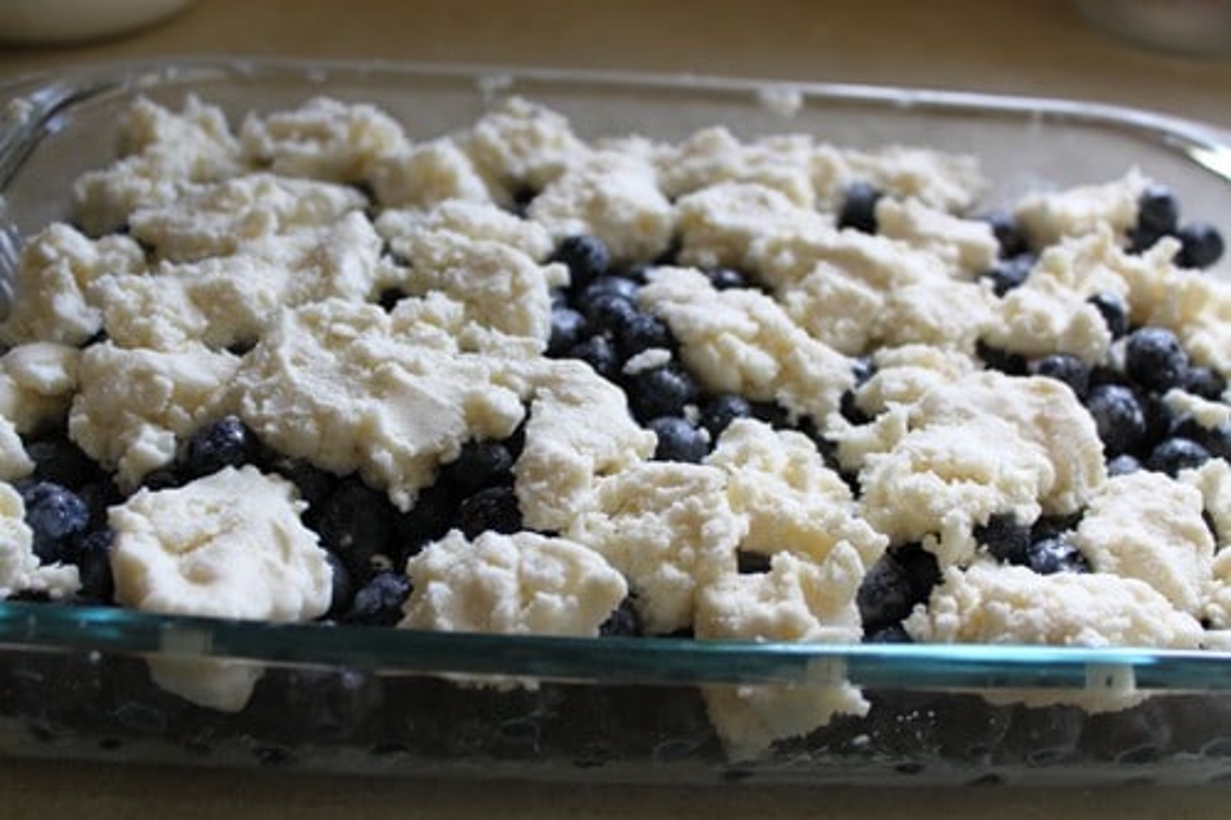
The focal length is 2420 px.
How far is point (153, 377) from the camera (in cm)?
40.9
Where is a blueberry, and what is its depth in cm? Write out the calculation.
Position in the image: (355, 525)
Opposite edges: (350, 478), (363, 577)
Span in pixels = √((363 − 350)² + (577 − 478)²) = 100 px
Real span ≈ 1.6 cm
Distance = focal length × real span ÷ span in pixels = 2420 × 1.6 ÷ 100 = 38.7 cm
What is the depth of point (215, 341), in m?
0.43
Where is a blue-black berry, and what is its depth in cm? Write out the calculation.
Position in the image: (52, 518)
Opposite edges: (45, 481), (62, 560)
Span in pixels = √((62 − 45)² + (560 − 481)²) = 81 px
Real span ≈ 1.3 cm
Distance = focal length × real span ÷ span in pixels = 2420 × 1.3 ÷ 81 = 38.8 cm
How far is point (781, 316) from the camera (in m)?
0.44
